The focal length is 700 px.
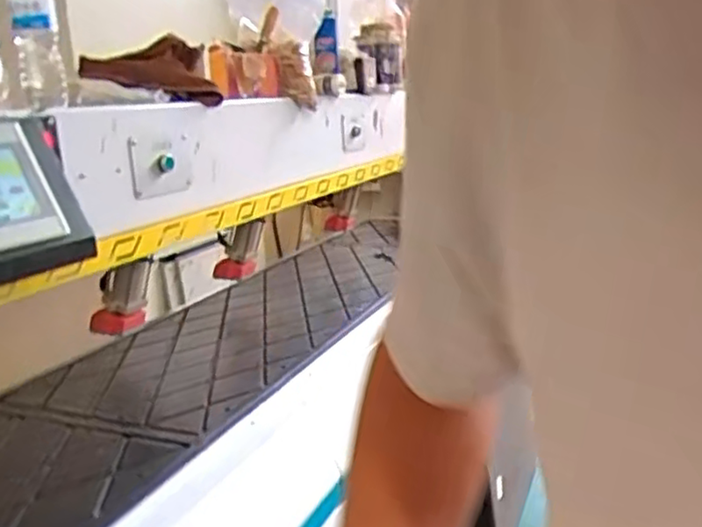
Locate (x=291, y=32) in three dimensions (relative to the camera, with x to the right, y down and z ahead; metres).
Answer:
(-0.133, -0.520, 1.565)

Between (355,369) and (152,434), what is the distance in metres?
0.448

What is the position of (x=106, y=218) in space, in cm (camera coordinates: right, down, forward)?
(-37.0, -6.8, 106.0)

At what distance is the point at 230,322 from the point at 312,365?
0.332 m

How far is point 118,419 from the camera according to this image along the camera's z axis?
1072mm

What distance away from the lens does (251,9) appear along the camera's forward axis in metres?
1.531

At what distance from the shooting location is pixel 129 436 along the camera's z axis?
101.1 centimetres

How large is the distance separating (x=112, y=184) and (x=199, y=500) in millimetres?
491

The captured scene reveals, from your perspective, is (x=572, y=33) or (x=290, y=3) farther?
(x=290, y=3)

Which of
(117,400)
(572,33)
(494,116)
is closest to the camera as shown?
(572,33)

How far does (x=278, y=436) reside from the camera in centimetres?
111.0

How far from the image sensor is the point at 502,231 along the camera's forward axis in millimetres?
277

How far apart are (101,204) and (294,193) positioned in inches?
24.08

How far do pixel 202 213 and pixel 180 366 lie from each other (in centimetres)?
28.3

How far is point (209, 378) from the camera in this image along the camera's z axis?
3.983ft

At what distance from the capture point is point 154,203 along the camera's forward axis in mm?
1164

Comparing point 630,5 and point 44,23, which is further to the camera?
point 44,23

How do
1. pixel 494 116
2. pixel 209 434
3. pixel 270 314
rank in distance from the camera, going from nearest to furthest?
pixel 494 116, pixel 209 434, pixel 270 314

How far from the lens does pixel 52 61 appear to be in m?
1.052

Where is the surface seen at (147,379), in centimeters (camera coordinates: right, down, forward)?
(-35.2, 20.1, 121.0)

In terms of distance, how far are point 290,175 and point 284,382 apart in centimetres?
56.4

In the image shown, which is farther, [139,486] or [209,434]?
[209,434]

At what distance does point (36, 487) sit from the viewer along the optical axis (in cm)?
87.5
